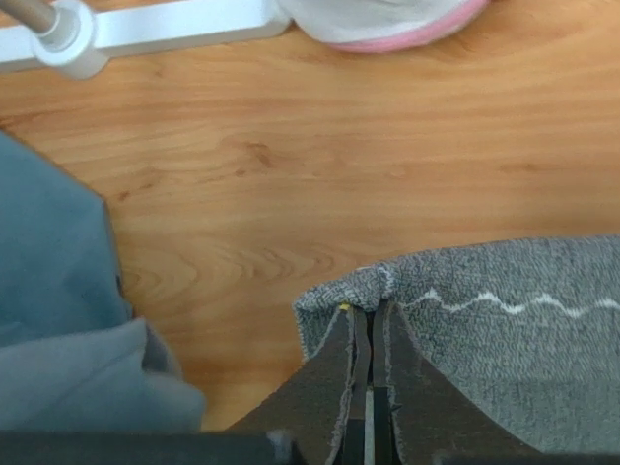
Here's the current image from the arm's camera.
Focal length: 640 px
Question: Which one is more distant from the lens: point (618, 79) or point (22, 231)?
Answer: Point (22, 231)

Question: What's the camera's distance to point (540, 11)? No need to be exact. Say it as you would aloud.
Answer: Four hundred twenty-seven millimetres

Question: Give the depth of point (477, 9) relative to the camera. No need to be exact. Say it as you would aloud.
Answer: Four hundred ten millimetres

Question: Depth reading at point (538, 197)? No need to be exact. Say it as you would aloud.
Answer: Four hundred five millimetres

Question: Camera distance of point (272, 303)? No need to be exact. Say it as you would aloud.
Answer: Four hundred fifty-two millimetres

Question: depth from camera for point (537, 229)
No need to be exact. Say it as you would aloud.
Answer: Four hundred one millimetres

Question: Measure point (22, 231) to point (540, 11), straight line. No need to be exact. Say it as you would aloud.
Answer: Four hundred ten millimetres

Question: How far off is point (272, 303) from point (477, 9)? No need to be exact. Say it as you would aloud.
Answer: Two hundred forty-two millimetres

